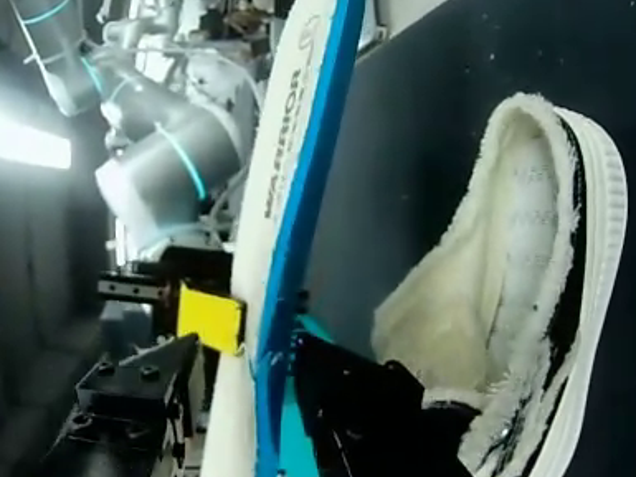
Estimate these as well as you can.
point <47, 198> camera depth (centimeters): 301.0
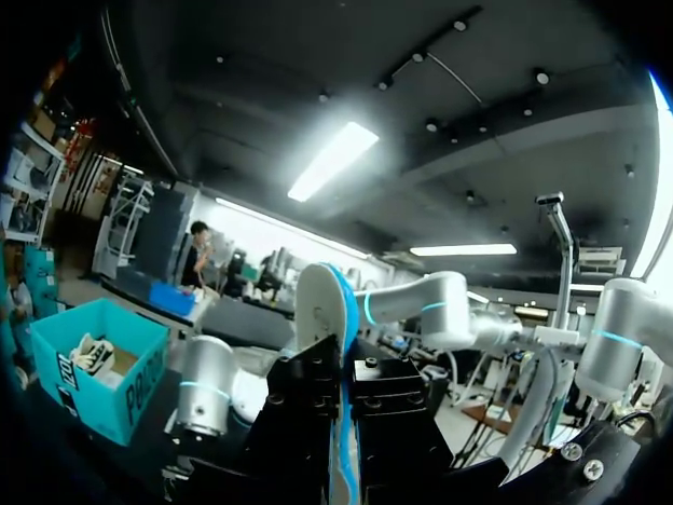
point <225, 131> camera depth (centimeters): 272.9
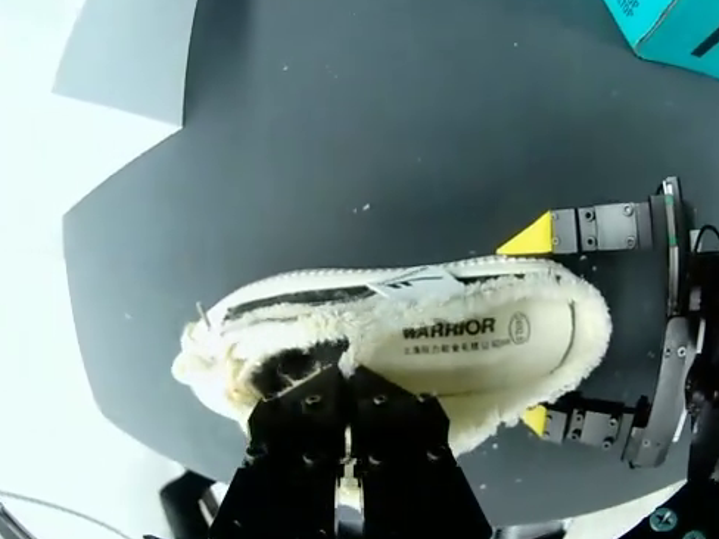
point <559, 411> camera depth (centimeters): 12.4
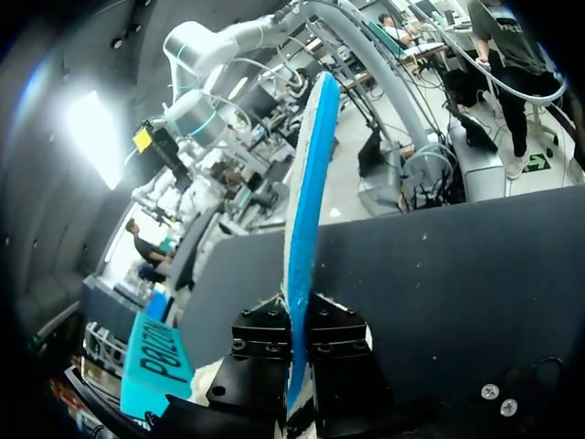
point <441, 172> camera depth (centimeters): 73.3
